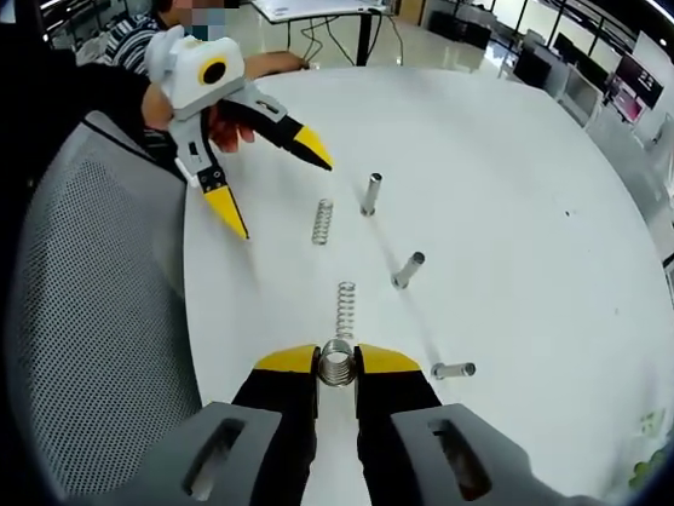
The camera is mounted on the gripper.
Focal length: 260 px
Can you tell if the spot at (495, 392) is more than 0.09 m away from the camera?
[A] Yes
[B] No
A
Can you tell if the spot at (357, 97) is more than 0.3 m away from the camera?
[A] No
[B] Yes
B
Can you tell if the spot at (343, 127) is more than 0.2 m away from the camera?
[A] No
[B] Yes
B
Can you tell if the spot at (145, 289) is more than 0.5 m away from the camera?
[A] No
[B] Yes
A
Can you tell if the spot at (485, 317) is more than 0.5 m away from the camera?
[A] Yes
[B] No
B
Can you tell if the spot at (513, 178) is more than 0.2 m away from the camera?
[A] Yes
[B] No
A
